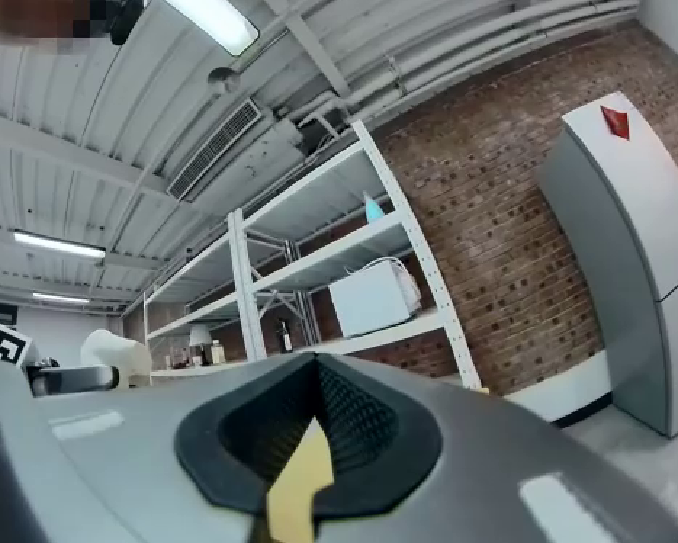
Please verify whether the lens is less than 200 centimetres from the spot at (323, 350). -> Yep
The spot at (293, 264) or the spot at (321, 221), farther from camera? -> The spot at (321, 221)
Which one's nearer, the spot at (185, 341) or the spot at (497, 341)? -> The spot at (497, 341)
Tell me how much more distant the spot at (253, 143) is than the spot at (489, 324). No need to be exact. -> 27 centimetres
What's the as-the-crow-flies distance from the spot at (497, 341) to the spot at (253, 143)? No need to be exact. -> 216 centimetres
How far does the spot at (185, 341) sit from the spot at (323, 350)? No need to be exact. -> 267 centimetres
